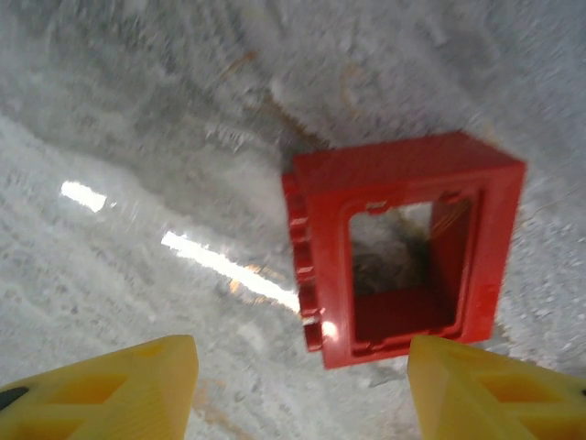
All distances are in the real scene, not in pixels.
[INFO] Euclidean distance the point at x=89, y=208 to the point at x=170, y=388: 6.8 cm.
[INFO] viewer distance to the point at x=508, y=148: 12.3 cm.
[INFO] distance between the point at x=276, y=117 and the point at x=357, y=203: 3.8 cm.
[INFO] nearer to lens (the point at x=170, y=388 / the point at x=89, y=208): The point at x=170, y=388.
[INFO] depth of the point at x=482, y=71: 11.0 cm.
